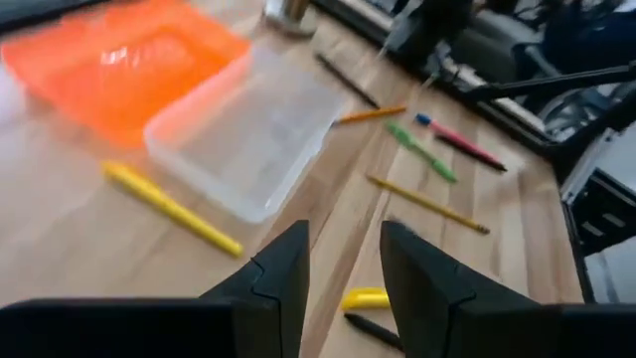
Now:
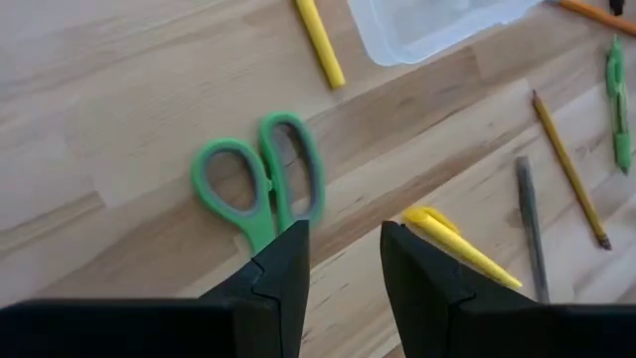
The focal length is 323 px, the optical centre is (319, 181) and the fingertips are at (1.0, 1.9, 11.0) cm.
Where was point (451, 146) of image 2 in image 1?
[340, 240]
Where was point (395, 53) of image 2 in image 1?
[262, 211]
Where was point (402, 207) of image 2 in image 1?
[337, 302]
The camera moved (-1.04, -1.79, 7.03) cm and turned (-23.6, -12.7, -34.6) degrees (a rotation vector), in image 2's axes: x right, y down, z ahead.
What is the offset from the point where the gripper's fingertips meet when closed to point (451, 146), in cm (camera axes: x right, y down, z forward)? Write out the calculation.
Match in image 1: (340, 240)
Lens distortion: small
Without the rotation = (340, 240) rotated by (23.6, 12.7, 34.6) degrees = (412, 136)
Shift in x = 412 - 451 = -39 px
Pixels from centre = 412 - 319 = 93 px
Depth = (focal length · move right - pixels from centre · move ahead) / shift = (323 · (-1.04) - 93 · 7.03) / (-39) = (-335.92 - 653.79) / (-39) = -989.71 / (-39) = 25.4 cm
Right of the camera = (x - centre x) · depth / focal length = (451 - 319) · 25.4 / 323 = 10.4 cm
Down from the camera = (y - centre y) · depth / focal length = (146 - 181) · 25.4 / 323 = -2.8 cm
Offset = (right, down, depth) - fingertips = (10.4, -2.8, 25.4) - (1.0, 1.9, 11.0) = (9.4, -4.7, 14.4) cm
Would closing now pinch that exact spot? no
